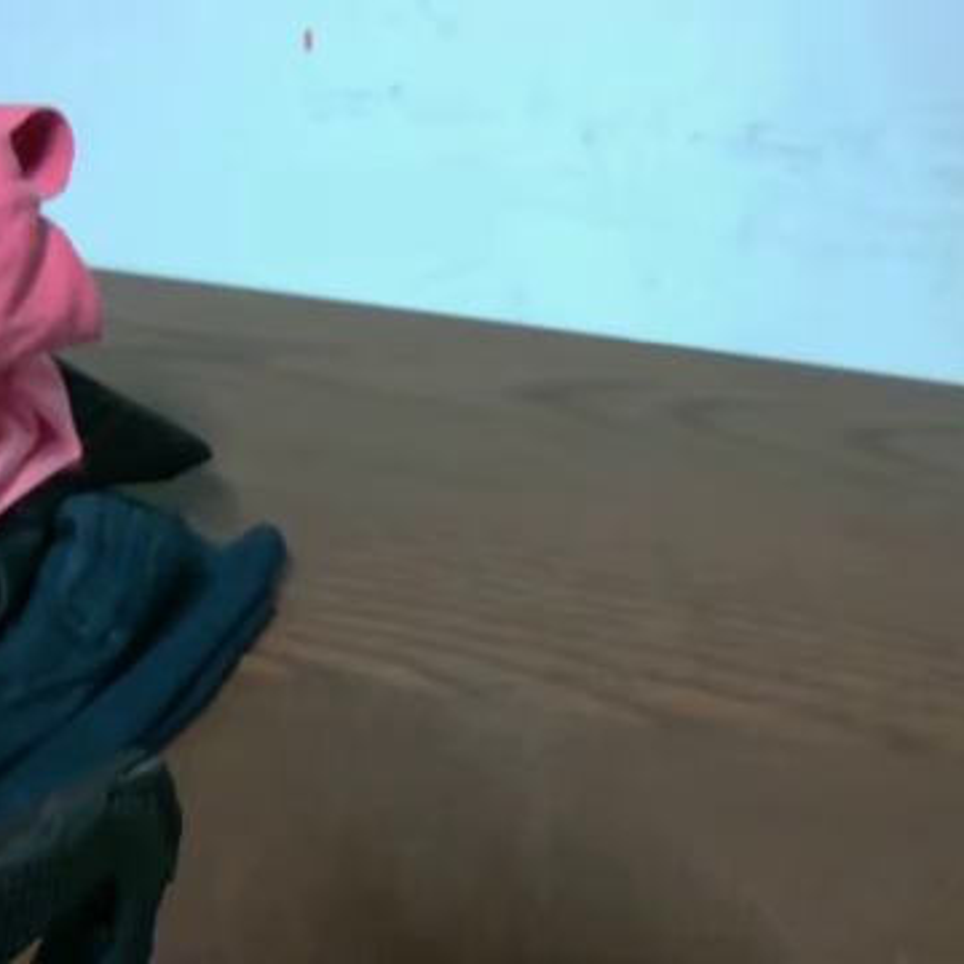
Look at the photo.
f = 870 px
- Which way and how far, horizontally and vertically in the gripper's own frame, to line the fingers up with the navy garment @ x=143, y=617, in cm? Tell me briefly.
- Move the gripper 15.6 centimetres left and 10.2 centimetres down.
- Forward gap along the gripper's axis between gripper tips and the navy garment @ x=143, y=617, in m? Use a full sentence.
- The axial distance from the jaws to the navy garment @ x=143, y=617 is 0.178 metres.
